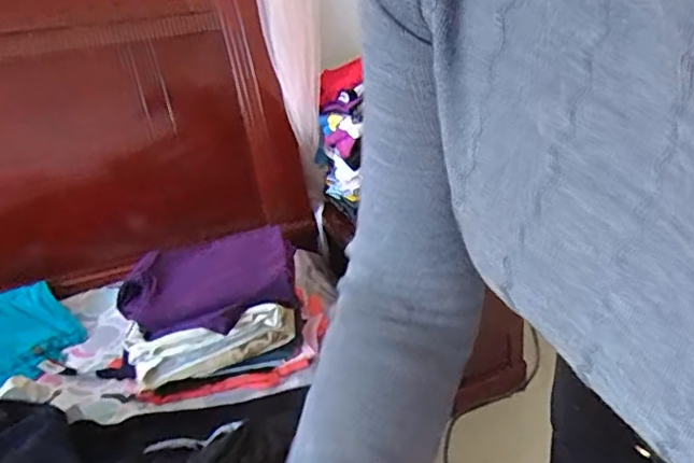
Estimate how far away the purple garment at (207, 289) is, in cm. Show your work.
Endpoints: (118, 309), (293, 268)
True span ~ 30.2 cm
Apparent span = sqrt((293 - 118)**2 + (309 - 268)**2) = 180 px
Focal length ~ 600 px
Distance = focal length * true span / apparent span = 600 * 30.2 / 180 = 100.7 cm
